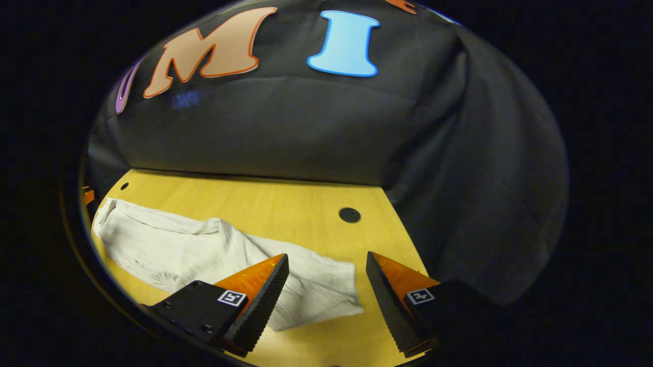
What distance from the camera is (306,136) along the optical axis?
34.8 centimetres

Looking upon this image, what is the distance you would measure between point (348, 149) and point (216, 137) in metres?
0.330

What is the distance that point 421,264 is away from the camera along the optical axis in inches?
10.81

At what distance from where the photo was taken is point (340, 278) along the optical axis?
0.791 ft

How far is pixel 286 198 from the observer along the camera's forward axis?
41.0cm

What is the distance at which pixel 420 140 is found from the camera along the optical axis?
379 millimetres

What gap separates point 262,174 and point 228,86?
27.3 centimetres

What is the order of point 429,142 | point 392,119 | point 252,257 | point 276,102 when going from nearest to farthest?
point 252,257 < point 276,102 < point 392,119 < point 429,142

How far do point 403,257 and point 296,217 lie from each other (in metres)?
0.257

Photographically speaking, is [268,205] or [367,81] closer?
[367,81]

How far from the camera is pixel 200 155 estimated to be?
0.343 m

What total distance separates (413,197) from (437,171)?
5.20 inches

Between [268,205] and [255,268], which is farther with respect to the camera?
[268,205]

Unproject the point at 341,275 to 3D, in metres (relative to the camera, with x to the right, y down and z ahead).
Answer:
(0.026, 0.172, 0.245)

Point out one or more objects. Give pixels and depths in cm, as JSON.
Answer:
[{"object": "wooden table", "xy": [265, 204], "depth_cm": 37.7}]

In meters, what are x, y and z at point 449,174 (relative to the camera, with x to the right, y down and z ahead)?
(0.378, -0.049, 0.400)

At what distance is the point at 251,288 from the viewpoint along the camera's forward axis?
7.7cm

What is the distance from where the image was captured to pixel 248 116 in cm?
29.8
